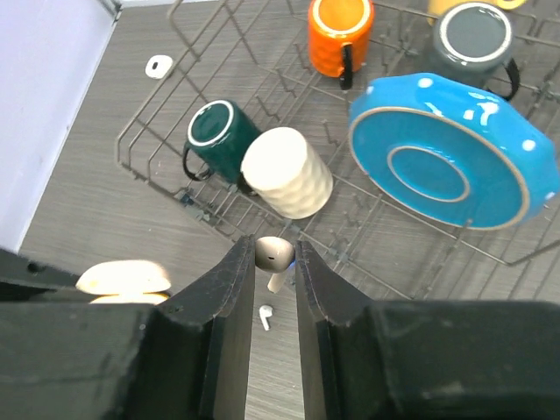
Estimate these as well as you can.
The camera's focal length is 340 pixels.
Does the camera see the spot at (316, 353) from a shorter distance than the spot at (244, 283)?
Yes

Quick one: depth of the spot at (272, 82)? Round it.
0.57 meters

camera to the spot at (398, 78) distance pls
Round it.
0.27 meters

Please compare the spot at (455, 100) and the spot at (427, 160) and say which is nearer to the camera.
The spot at (455, 100)

How far off is the spot at (471, 210) from whoever took this picture? Round it.
0.32 meters

Roughly how far is the spot at (427, 160) from the spot at (244, 283) in the actual scene? Round it.
0.25 meters

